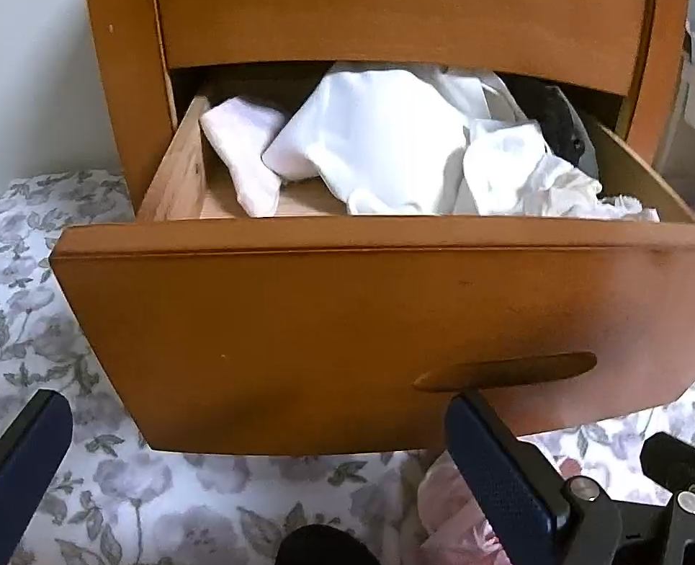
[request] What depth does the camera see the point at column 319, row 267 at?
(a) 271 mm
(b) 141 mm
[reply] b
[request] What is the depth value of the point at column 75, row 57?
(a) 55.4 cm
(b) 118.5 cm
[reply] a
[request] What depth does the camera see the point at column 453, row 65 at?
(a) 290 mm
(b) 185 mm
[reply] a
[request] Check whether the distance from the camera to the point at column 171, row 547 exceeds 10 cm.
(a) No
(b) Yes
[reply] b
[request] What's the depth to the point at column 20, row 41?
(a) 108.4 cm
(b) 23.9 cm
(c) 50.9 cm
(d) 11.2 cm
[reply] c
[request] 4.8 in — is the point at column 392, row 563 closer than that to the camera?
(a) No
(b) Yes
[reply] a
